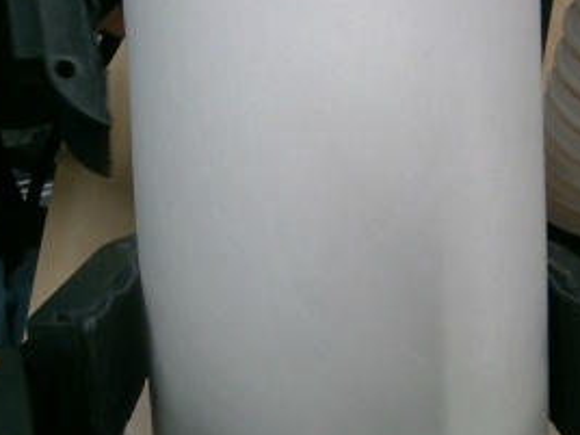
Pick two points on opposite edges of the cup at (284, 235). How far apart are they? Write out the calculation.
Real size: about 6.2 cm
Edges: (139, 237), (544, 233)
Size in the image = sqrt((544 - 139)^2 + (237 - 233)^2) = 405 px
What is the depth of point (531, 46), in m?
0.068
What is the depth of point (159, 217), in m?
0.070
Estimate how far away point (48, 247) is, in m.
0.296
